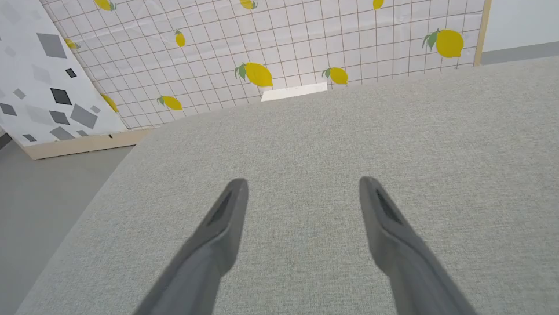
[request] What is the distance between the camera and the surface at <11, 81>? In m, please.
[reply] 1.059 m.
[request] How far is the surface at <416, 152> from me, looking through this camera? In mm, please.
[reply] 270 mm.
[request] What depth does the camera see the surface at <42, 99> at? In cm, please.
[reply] 110.8 cm.
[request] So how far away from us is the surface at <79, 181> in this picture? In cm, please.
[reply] 114.4 cm.
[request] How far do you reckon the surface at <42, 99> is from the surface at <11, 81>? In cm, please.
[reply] 11.0 cm.
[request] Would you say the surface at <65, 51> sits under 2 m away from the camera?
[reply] Yes.
